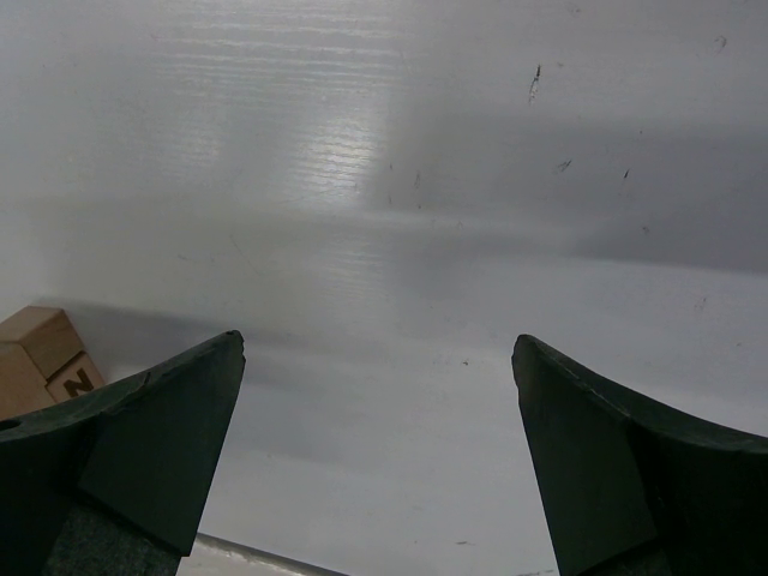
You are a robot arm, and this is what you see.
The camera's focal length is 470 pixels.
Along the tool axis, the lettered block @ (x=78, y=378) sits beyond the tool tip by 5.7 centimeters.
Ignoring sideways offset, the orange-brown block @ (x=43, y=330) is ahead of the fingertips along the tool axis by 6.7 centimeters.
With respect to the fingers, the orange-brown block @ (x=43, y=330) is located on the left.
